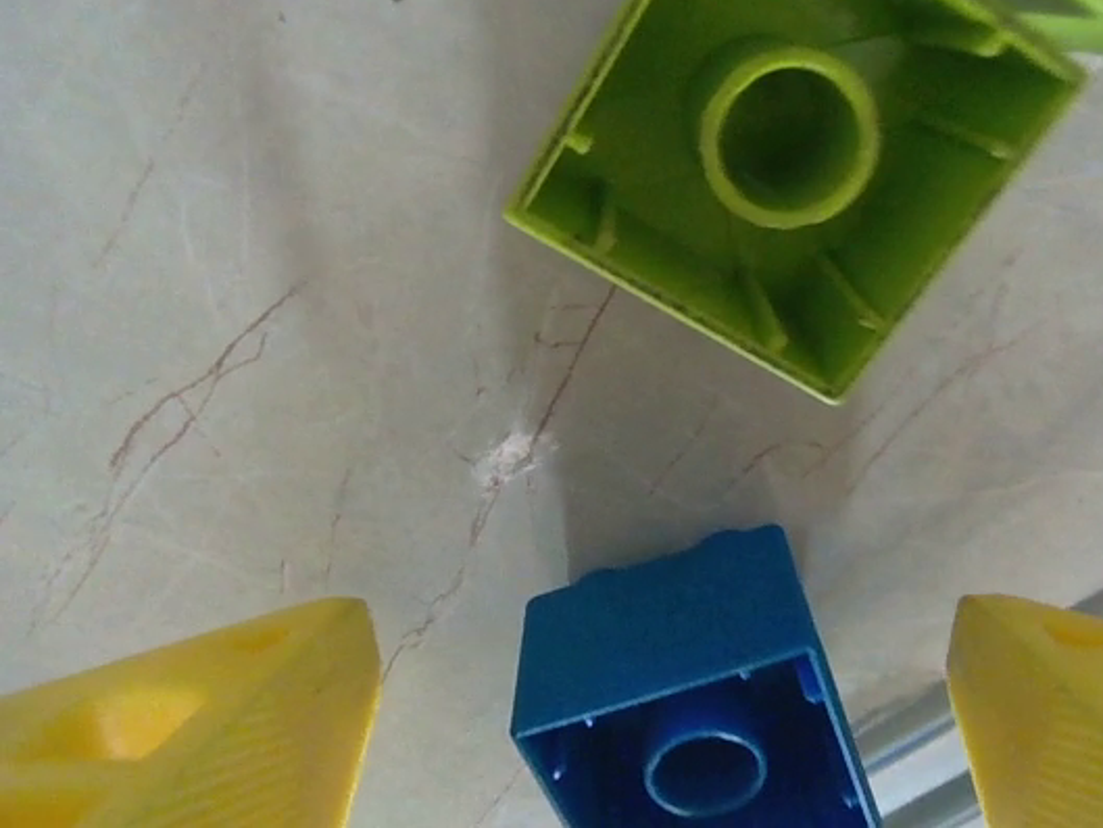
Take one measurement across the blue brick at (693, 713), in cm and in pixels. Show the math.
Physical span ≈ 3.2 cm
Edges: (530, 768), (829, 668)
Apparent span = √((829 - 530)² + (768 - 668)²) = 315 px
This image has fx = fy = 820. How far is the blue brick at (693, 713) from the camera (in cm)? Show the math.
Depth = focal length · physical span / apparent span = 820 · 3.2 / 315 = 8.3 cm
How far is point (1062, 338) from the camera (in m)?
0.09
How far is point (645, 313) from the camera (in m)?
0.09
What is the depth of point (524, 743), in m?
0.08
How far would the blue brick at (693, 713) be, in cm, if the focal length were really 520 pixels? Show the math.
Depth = focal length · physical span / apparent span = 520 · 3.2 / 315 = 5.3 cm
